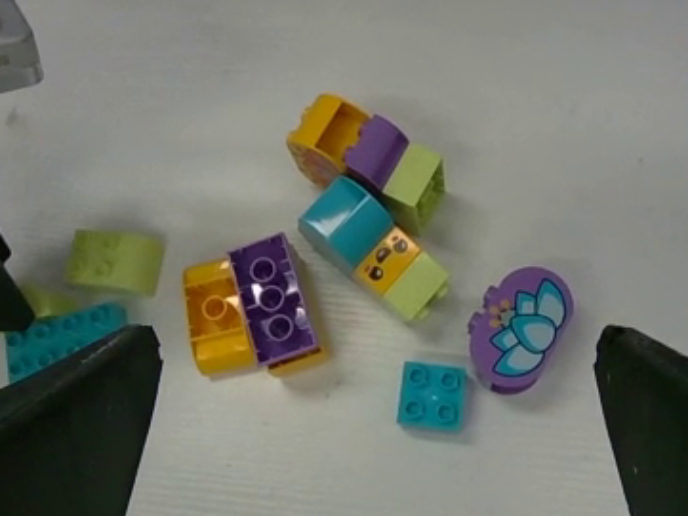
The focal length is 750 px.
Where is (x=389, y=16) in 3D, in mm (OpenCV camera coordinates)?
(29, -152, 467)

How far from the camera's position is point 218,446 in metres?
0.403

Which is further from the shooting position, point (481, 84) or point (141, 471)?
point (481, 84)

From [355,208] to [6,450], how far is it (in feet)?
0.936

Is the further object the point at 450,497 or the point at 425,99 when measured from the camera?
the point at 425,99

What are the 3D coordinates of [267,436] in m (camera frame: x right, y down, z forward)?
(-0.040, 0.094, 0.401)

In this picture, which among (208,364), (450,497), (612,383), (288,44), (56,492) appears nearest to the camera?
(56,492)

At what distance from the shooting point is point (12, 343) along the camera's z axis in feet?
1.372

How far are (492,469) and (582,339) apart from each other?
81 mm

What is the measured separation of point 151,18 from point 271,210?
165 millimetres

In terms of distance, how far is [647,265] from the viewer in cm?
39.5

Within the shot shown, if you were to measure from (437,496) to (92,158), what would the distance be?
28.7cm

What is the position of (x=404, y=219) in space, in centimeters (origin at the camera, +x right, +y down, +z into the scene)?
(3.3, -2.1, 40.2)

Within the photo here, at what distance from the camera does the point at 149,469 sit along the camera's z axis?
0.405 m

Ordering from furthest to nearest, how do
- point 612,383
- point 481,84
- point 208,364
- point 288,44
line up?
point 288,44 → point 481,84 → point 208,364 → point 612,383

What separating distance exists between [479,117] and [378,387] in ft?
0.549

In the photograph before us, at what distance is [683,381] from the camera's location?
107 mm

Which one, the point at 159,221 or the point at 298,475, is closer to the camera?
the point at 298,475

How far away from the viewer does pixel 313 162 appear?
40.1 centimetres

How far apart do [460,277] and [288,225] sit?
0.103m

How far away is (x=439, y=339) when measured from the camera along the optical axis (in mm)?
401

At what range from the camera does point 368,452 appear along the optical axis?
0.390 metres

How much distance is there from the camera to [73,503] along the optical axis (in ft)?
0.368
